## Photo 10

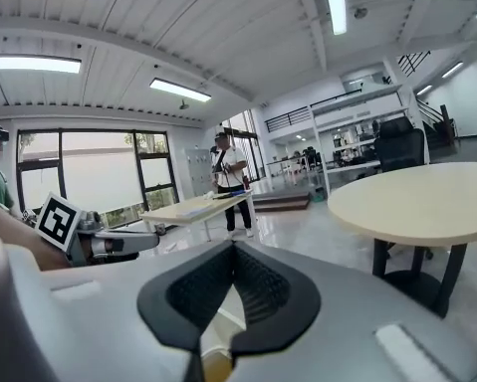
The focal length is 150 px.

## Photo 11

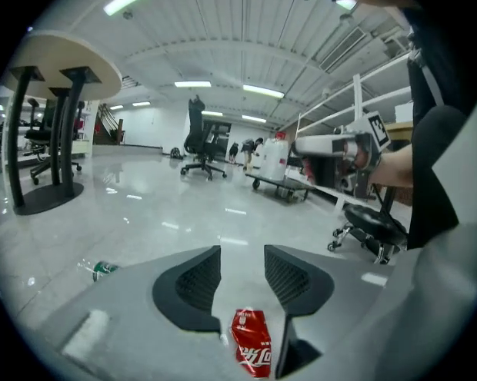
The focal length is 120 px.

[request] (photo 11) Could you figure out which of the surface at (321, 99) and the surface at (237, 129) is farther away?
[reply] surface at (237, 129)
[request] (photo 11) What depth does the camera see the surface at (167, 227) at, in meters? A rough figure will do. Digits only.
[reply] 0.4
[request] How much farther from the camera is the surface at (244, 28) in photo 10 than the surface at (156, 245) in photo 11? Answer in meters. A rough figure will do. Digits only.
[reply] 1.0
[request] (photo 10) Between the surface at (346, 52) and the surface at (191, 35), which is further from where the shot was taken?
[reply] surface at (346, 52)
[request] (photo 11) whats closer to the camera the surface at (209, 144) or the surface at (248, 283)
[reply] surface at (248, 283)
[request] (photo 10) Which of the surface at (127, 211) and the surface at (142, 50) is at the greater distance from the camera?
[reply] surface at (127, 211)
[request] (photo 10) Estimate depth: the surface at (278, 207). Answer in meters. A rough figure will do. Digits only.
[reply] 3.2
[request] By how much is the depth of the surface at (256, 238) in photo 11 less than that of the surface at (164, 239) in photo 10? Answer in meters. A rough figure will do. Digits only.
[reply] 2.4
